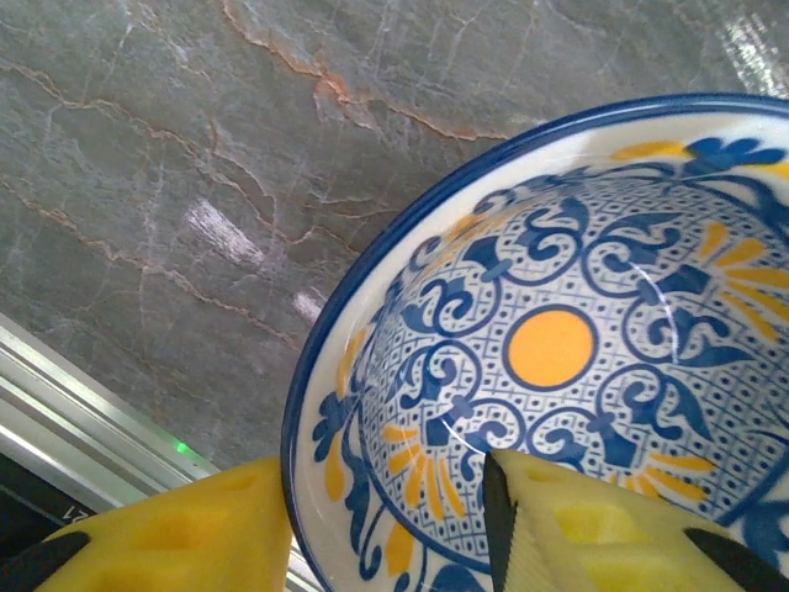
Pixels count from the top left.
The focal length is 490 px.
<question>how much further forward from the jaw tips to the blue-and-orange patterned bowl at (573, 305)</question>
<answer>4.2 centimetres</answer>
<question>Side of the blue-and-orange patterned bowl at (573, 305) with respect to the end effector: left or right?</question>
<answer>right</answer>
